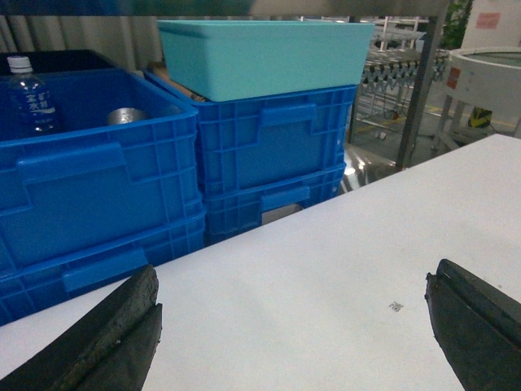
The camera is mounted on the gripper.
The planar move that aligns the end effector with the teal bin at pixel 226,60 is 63 mm left and 9 mm up.
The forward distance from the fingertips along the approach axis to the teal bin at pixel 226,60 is 419 mm.
